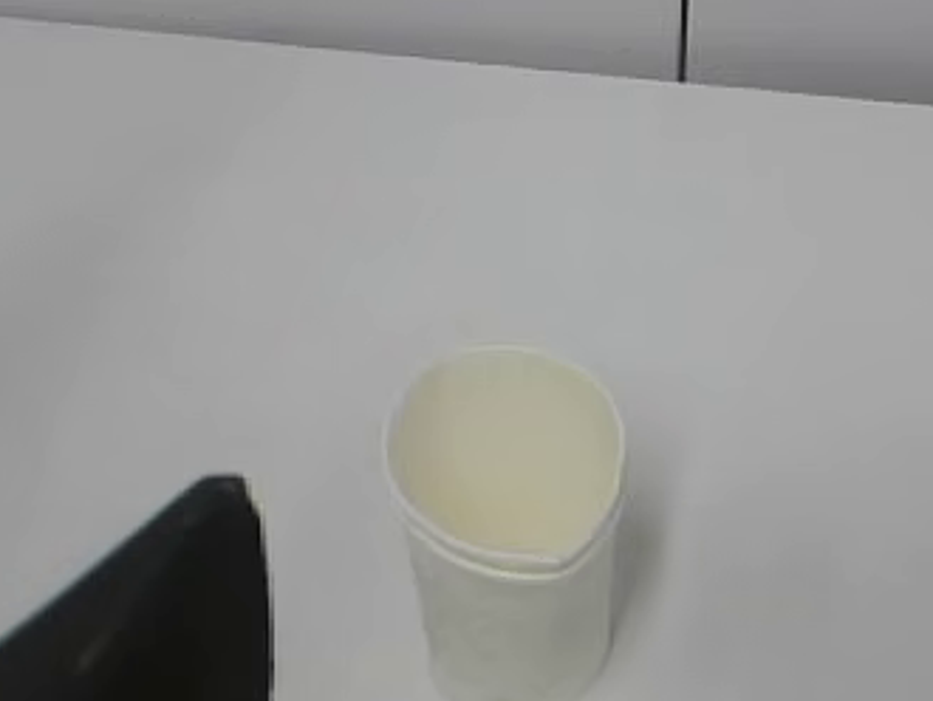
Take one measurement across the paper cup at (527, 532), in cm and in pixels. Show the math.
Actual span ~ 5.3 cm
Endpoints: (405, 532), (614, 532)
Span in pixels = 614 - 405 = 209 px
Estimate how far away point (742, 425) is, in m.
0.495
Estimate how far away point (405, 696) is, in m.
0.409
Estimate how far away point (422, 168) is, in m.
0.612
